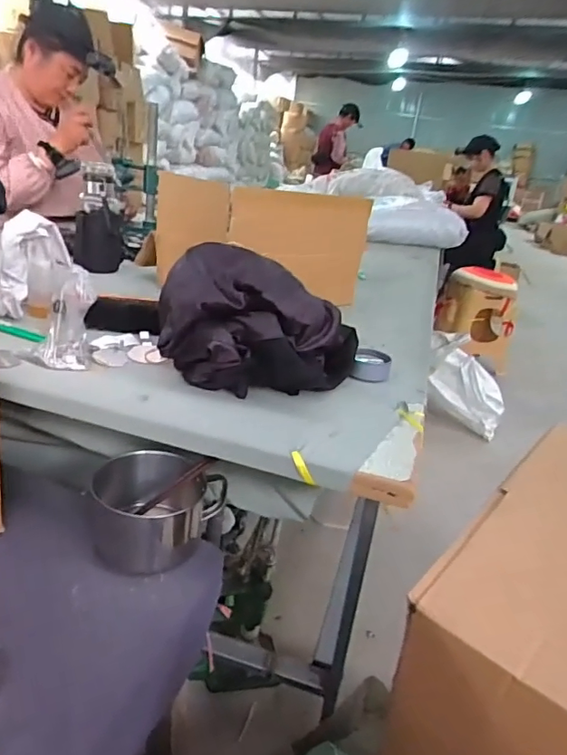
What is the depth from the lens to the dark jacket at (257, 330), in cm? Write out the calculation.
Edge pixels: (157, 339), (358, 339)
Actual span parallel to the image plane ≈ 26.3 cm
Span in pixels = 358 - 157 = 201 px
Focal length ≈ 530 px
Depth = focal length · actual span / span in pixels = 530 · 26.3 / 201 = 69.3 cm
